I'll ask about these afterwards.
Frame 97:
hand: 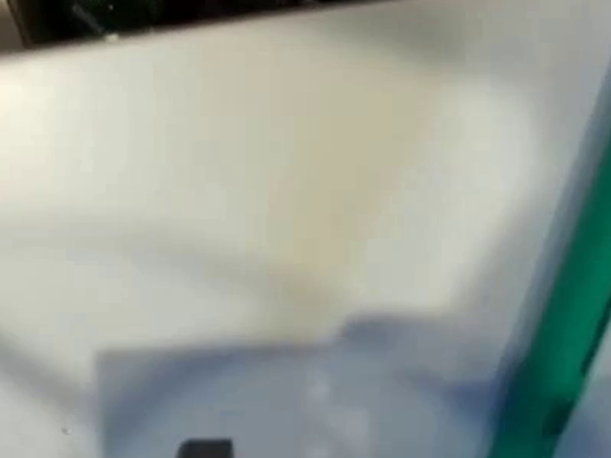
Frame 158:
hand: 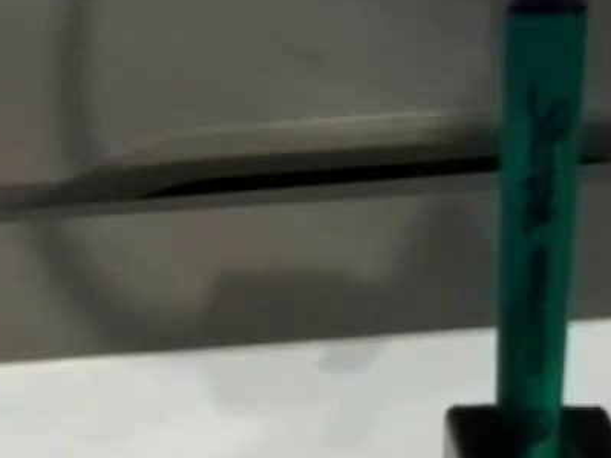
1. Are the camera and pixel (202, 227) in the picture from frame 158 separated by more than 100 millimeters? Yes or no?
yes
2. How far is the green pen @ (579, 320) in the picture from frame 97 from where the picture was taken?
171 millimeters
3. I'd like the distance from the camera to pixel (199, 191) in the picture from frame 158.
241 millimeters
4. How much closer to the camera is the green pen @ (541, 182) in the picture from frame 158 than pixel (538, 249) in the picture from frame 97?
25 millimeters
